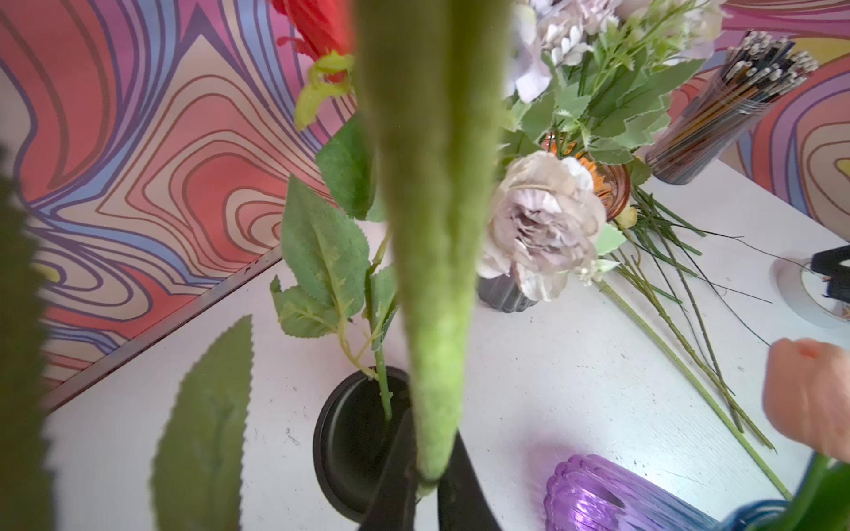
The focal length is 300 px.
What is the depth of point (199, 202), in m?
0.352
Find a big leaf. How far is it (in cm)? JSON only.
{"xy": [323, 242], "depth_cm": 16.4}
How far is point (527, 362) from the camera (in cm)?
38.6
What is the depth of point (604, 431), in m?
0.353
